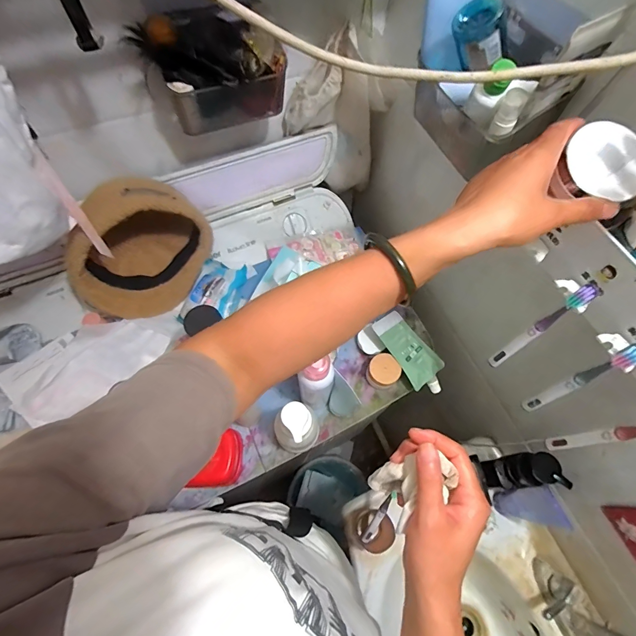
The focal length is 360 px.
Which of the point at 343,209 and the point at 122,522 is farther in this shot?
the point at 343,209

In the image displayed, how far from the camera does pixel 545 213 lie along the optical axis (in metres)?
0.266

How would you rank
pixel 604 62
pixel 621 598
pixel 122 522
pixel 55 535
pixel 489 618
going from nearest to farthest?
pixel 55 535, pixel 122 522, pixel 604 62, pixel 621 598, pixel 489 618

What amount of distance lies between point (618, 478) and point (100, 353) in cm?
78.1

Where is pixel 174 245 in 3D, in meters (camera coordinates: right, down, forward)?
(-0.287, -0.146, 0.714)

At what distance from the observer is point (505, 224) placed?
0.268 meters

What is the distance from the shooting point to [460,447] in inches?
12.21

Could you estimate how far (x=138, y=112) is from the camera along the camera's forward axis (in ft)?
1.779

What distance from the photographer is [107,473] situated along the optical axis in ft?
0.705

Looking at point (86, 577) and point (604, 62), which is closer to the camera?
point (86, 577)

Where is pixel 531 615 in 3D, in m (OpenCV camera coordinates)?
(0.376, 0.524, 0.627)

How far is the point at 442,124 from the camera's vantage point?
433 mm

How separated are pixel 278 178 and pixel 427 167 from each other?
0.342m

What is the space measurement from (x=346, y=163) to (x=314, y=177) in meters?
0.072

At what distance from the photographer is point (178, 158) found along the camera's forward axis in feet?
2.097

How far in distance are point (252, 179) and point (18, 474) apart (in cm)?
63.7

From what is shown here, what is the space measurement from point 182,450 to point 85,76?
53.1 cm

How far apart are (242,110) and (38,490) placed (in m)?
0.537

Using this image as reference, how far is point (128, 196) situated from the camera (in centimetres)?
51.0

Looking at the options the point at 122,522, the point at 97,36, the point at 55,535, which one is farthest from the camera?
the point at 97,36

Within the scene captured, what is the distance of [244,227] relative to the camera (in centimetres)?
74.2

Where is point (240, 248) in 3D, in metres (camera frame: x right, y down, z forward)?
(-0.163, -0.147, 0.754)

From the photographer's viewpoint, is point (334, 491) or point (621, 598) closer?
point (621, 598)
